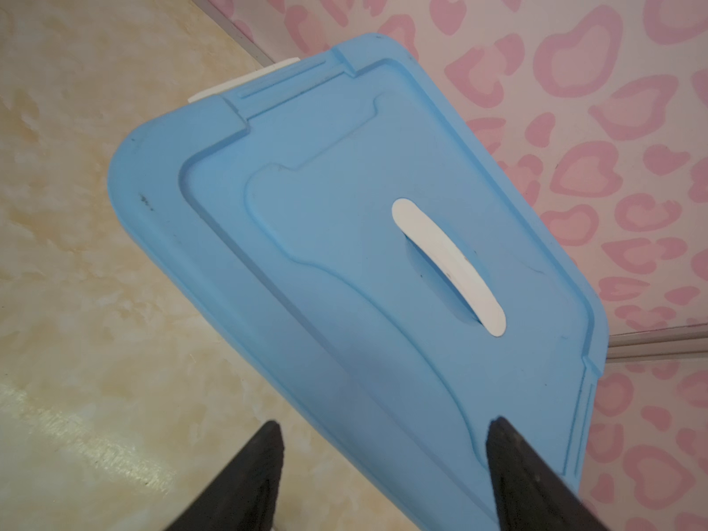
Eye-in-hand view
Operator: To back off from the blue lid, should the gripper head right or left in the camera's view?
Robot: right
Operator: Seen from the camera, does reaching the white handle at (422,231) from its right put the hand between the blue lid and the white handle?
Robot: no
